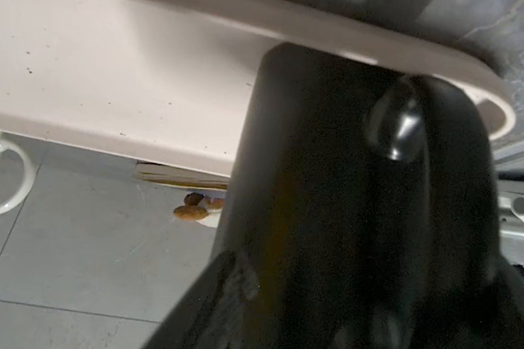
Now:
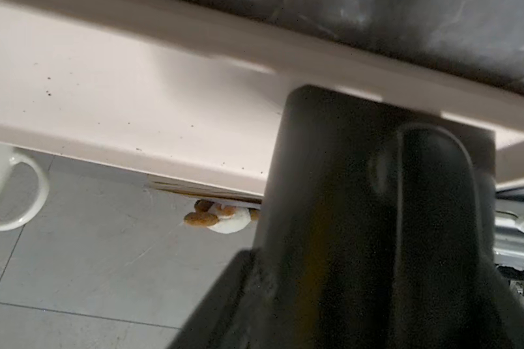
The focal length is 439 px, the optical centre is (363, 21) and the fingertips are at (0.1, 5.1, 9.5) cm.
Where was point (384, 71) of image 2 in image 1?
[342, 28]
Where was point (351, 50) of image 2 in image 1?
[306, 8]
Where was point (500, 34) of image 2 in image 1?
out of view
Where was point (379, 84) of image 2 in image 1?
[340, 41]
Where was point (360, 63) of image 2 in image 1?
[319, 20]
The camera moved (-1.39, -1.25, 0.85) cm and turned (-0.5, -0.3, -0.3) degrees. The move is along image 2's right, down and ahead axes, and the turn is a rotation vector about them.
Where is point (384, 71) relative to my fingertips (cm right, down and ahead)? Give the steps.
Match in image 1: (342, 28)
Lens distortion: small
With the camera's turn undone = (342, 28) rotated by (0.5, 0.3, 0.3) degrees = (344, 24)
Shift in y = 24 − 71 = -47 px
Pixels from centre = 24 − 21 = 3 px
Depth = (focal length × move down − pixels from centre × move ahead) ÷ shift = (439 × (-1.25) − 3 × 0.85) ÷ (-47) = (-548.75 − 2.55) ÷ (-47) = -551.3 ÷ (-47) = 11.7 cm
Right of the camera = (x − centre x) × depth ÷ focal length = (384 − 363) × 11.7 ÷ 439 = 0.6 cm
Down from the camera = (y − centre y) × depth ÷ focal length = (71 − 21) × 11.7 ÷ 439 = 1.3 cm
From the fingertips = (right, down, depth) − fingertips = (0.6, 1.3, 11.7) − (0.1, 5.1, 9.5) = (0.5, -3.8, 2.2) cm
Between the fingers? no
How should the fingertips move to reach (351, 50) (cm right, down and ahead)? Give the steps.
Match in image 1: (306, 8)
Lens distortion: small
With the camera's turn undone = (306, 8) rotated by (0.5, 0.3, 0.3) degrees = (308, 4)
Shift in y = 4 − 50 = -46 px
Pixels from centre = 4 − 21 = -17 px
Depth = (focal length × move down − pixels from centre × move ahead) ÷ shift = (439 × (-1.25) − (-17) × 0.85) ÷ (-46) = (-548.75 − (-14.45)) ÷ (-46) = -534.3 ÷ (-46) = 11.6 cm
Right of the camera = (x − centre x) × depth ÷ focal length = (351 − 363) × 11.6 ÷ 439 = -0.3 cm
Down from the camera = (y − centre y) × depth ÷ focal length = (50 − 21) × 11.6 ÷ 439 = 0.8 cm
From the fingertips = (right, down, depth) − fingertips = (-0.3, 0.8, 11.6) − (0.1, 5.1, 9.5) = (-0.4, -4.3, 2.1) cm
Between the fingers? no
